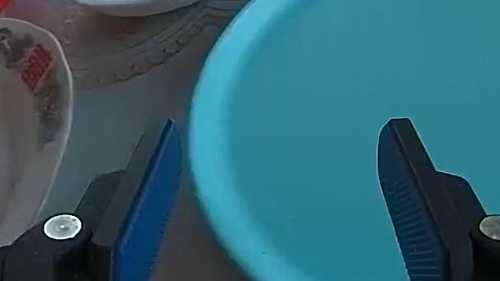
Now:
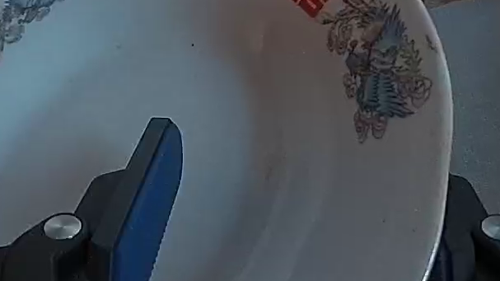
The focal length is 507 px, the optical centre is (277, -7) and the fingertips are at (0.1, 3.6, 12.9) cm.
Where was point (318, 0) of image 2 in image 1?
[35, 82]
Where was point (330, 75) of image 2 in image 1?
[34, 128]
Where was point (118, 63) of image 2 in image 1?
out of view
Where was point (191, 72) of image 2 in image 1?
out of view
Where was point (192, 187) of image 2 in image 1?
out of view
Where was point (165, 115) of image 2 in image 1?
out of view
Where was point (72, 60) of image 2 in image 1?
out of view
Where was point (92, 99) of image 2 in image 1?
out of view
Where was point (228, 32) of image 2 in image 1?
out of view
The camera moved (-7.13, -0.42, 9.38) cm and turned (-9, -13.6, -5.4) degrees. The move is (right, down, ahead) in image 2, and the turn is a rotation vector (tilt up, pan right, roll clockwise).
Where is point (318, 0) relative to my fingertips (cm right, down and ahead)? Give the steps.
Match in image 1: (35, 82)
Lens distortion: too large to triangulate
Depth by eye ≈ 13.9 cm
Right of the camera = (x - centre x) × depth / focal length = (318 - 277) × 13.9 / 507 = 1.1 cm
Down from the camera = (y - centre y) × depth / focal length = (0 - (-7)) × 13.9 / 507 = 0.2 cm
Offset = (right, down, depth) - fingertips = (1.1, 0.2, 13.9) - (0.1, 3.6, 12.9) = (1.0, -3.4, 1.0) cm
Would closing now pinch that exact spot? no
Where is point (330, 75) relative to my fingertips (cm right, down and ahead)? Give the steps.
Match in image 1: (34, 128)
Lens distortion: too large to triangulate
Depth by eye ≈ 12.4 cm
Right of the camera = (x - centre x) × depth / focal length = (330 - 277) × 12.4 / 507 = 1.3 cm
Down from the camera = (y - centre y) × depth / focal length = (75 - (-7)) × 12.4 / 507 = 2.0 cm
Offset = (right, down, depth) - fingertips = (1.3, 2.0, 12.4) - (0.1, 3.6, 12.9) = (1.2, -1.6, -0.5) cm
Would closing now pinch that exact spot? maybe
